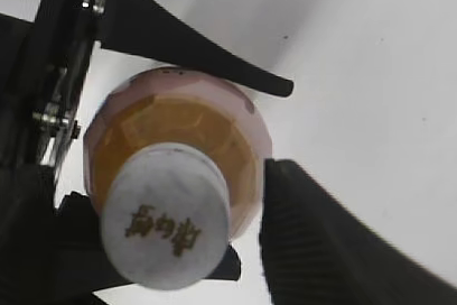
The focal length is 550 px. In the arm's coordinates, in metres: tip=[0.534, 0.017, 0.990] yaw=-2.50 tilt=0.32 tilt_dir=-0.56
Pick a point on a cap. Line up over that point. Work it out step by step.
Cap: at (165, 218)
Spot straight below the gripper: (159, 203)
Offset right in the picture ≈ 0.001 m
Offset up in the picture ≈ -0.003 m
Picture right, in the arm's axes = (cos(yaw), sin(yaw)) = (cos(-2.50), sin(-2.50)) = (-0.801, -0.598)
Picture up, in the arm's axes = (-sin(yaw), cos(yaw)) = (0.598, -0.801)
Move = offset right × picture right + offset up × picture up = 0.001 × (-0.801, -0.598) + (-0.003) × (0.598, -0.801) = (-0.003, 0.002) m
New position = tip + move = (0.534, 0.017) + (-0.003, 0.002) = (0.531, 0.019) m
Distance to move = √((-0.003)² + 0.002²) = 0.004 m
Lined up to begin with (within 0.02 m)? 0.004 < 0.02, so yes
